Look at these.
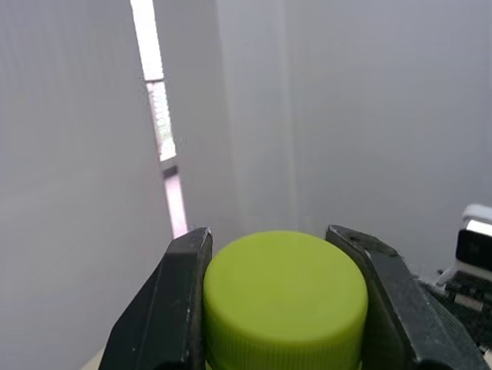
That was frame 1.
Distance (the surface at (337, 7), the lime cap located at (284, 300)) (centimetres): 95
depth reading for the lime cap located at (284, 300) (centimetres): 7
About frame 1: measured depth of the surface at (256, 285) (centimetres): 7
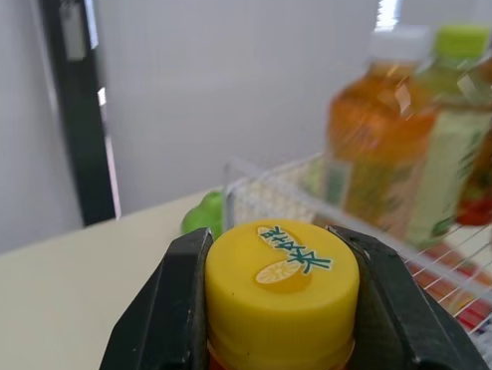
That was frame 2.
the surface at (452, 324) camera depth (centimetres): 6
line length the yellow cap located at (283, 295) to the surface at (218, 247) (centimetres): 2
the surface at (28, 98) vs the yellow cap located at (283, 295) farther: surface at (28, 98)
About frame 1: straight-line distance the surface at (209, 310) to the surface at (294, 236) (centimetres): 3
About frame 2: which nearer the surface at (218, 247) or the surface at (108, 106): surface at (218, 247)
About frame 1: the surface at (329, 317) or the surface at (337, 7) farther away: surface at (337, 7)
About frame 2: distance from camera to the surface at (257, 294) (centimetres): 7
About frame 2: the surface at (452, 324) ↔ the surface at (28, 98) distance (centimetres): 68
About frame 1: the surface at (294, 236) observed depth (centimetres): 9
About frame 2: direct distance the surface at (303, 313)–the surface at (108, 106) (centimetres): 69
